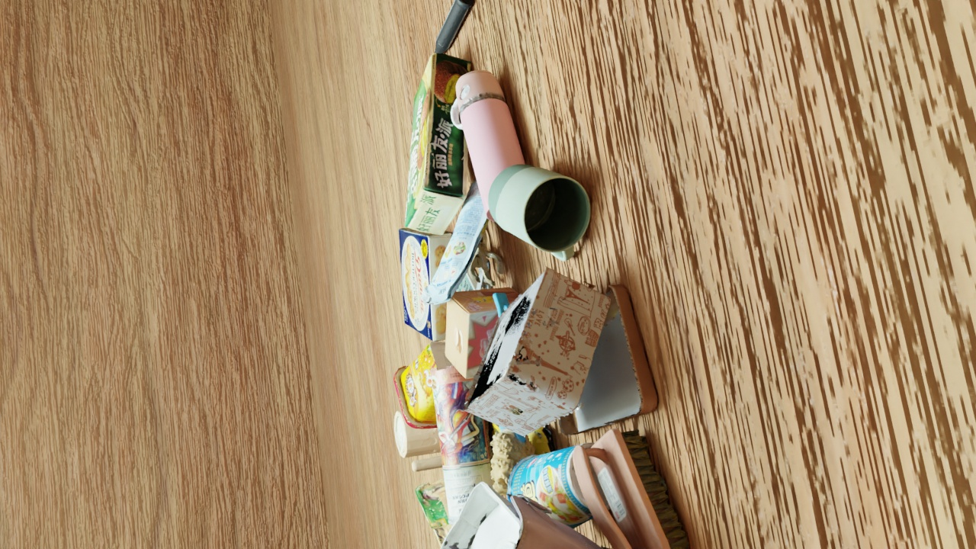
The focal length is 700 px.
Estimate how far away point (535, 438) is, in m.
0.91
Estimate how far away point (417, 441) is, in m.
1.14
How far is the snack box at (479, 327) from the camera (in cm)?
92.3
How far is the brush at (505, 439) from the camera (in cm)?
84.6
